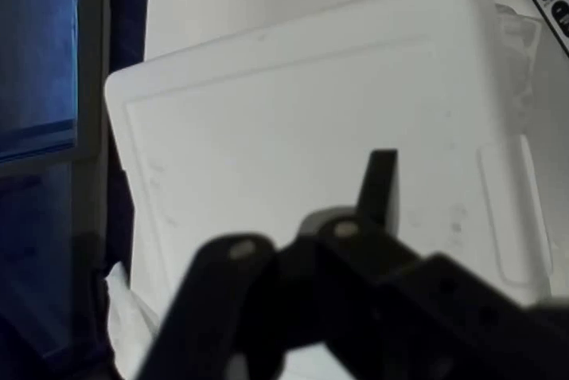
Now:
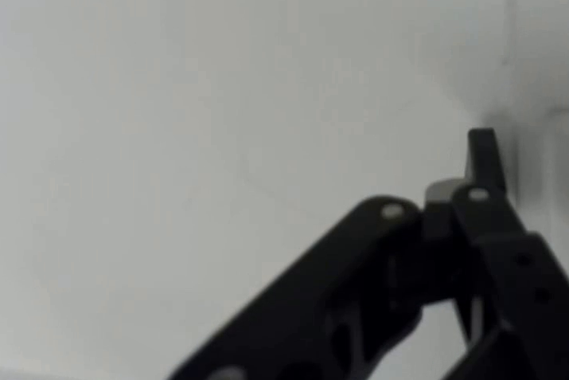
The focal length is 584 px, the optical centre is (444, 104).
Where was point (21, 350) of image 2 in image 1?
hidden
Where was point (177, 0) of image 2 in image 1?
[250, 141]
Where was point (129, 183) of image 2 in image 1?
hidden
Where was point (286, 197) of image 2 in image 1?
hidden
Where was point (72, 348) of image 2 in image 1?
hidden
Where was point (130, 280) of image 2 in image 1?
hidden
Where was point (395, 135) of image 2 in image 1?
hidden
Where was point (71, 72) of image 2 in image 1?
[215, 188]
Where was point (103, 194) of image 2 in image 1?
hidden
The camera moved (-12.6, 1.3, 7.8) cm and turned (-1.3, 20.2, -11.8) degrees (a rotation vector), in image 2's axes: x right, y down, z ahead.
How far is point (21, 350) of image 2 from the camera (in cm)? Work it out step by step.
Match in image 1: hidden, so can't triangulate
Estimated depth ≈ 21.8 cm
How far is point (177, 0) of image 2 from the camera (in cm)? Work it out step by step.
Match in image 1: (250, 141)
Lens distortion: small
With the camera's turn undone = (250, 141) rotated by (1.3, -20.2, 11.8) degrees = (-23, 61)
Disparity in x = -23 - 177 = -200 px
Pixels from centre = -23 - 444 = -467 px
Depth = (focal length * move right - pixels from centre * move ahead) / disparity = (584 * (-12.6) - (-467) * 7.8) / (-200) = (-7358.4 - (-3642.6)) / (-200) = -3715.8 / (-200) = 18.6 cm
